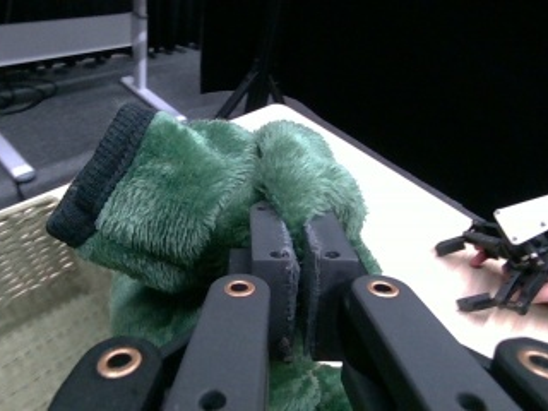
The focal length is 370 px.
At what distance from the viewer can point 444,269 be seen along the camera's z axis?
0.551 meters

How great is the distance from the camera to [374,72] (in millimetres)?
1454

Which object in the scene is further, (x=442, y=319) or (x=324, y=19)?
(x=324, y=19)

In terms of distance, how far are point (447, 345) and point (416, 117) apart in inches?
57.70

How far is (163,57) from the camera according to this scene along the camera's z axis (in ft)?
7.816

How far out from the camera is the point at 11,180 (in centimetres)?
131.8

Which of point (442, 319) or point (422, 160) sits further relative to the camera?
point (422, 160)

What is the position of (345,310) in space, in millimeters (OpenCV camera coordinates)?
(15, 22, 77)

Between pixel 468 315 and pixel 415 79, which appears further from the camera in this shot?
pixel 415 79

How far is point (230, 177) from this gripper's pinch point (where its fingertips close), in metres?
0.024

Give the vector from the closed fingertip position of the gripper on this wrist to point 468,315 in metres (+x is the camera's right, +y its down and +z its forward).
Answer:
(0.250, 0.137, 0.384)

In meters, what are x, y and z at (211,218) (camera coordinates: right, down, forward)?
(-0.018, 0.004, 0.108)

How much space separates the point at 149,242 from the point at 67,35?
5.773ft

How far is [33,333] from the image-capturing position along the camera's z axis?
34.4cm

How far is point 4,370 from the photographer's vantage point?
0.316 meters

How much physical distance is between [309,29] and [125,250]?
168.6 cm

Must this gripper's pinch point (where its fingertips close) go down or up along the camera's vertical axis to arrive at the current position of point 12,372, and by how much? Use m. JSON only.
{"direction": "down", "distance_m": 0.141}

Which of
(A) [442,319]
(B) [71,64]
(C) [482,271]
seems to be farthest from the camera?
(B) [71,64]

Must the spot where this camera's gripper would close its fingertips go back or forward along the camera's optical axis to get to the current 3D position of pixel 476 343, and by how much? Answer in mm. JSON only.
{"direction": "forward", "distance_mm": 355}

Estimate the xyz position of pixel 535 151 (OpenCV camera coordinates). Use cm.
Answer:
(78.5, -16.3, 115.3)

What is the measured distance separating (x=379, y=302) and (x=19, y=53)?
1774 millimetres

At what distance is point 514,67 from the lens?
111.0cm

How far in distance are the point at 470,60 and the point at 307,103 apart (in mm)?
748

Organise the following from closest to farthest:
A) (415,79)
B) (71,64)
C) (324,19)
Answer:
(415,79), (324,19), (71,64)

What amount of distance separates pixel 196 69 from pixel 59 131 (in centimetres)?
104.1

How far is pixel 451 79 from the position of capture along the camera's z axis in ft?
4.110

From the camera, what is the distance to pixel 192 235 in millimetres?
108
